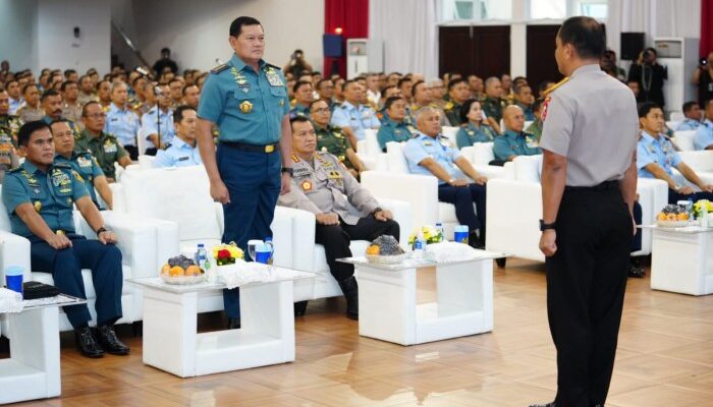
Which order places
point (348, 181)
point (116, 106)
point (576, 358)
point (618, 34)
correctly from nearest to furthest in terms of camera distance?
point (576, 358)
point (348, 181)
point (116, 106)
point (618, 34)

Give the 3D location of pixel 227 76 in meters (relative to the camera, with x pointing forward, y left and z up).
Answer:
(5.50, 0.59, 0.59)

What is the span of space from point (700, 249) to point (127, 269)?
326cm

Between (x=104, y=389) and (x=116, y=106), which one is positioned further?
(x=116, y=106)

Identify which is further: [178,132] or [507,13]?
[507,13]

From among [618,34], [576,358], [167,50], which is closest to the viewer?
[576,358]

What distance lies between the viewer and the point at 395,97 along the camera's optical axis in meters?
9.52

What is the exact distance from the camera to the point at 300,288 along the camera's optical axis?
6.10 meters

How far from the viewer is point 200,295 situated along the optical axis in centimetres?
580

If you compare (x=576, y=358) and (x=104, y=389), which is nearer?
(x=576, y=358)

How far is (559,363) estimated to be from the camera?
3984 millimetres

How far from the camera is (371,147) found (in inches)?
390

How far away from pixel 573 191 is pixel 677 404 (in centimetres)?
111

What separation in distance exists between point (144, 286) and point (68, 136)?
136 cm

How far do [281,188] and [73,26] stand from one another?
1655cm

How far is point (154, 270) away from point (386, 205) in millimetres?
1563

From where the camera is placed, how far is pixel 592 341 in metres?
4.02

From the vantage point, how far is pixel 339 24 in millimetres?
19750

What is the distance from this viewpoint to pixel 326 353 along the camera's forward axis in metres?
5.38

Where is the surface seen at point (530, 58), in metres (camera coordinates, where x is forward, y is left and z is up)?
(17.22, -2.51, 2.10)

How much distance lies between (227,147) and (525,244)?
2.73m

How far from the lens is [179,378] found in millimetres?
4910

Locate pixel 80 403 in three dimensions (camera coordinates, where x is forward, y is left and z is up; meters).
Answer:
(4.52, 1.05, -0.76)
